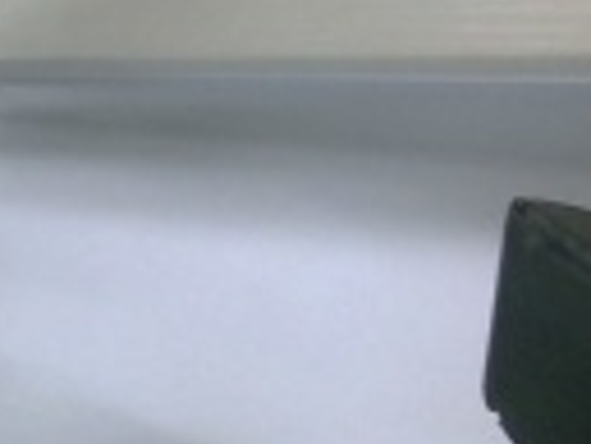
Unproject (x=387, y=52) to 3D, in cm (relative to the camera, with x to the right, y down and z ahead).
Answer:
(2.3, -4.5, 27.6)

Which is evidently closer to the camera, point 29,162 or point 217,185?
point 217,185

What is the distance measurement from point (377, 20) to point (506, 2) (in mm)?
36

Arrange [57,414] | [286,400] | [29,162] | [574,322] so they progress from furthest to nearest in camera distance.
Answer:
[29,162]
[57,414]
[286,400]
[574,322]

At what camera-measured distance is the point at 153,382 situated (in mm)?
281

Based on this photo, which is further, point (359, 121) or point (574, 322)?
point (359, 121)

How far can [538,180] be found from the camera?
0.818ft

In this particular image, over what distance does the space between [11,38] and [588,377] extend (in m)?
0.346

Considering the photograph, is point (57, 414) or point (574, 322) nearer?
point (574, 322)

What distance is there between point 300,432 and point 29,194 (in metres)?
0.160

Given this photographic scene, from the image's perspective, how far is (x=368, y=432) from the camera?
239mm

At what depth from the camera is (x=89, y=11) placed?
0.371 m

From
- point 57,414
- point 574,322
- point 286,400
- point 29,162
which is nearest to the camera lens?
point 574,322

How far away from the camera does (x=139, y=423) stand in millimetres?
276

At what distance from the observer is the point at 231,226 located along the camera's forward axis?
295 mm

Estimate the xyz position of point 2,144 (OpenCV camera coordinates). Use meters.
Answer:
(-0.117, -0.031, 0.384)

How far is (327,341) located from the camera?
258 mm

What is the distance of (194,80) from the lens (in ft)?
1.104

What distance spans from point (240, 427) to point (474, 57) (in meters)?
0.109

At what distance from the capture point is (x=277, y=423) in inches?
9.97

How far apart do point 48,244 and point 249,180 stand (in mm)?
82

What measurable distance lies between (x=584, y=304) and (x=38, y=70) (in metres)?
0.327

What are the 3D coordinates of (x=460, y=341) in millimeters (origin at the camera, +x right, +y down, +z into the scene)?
(35, 27, 240)
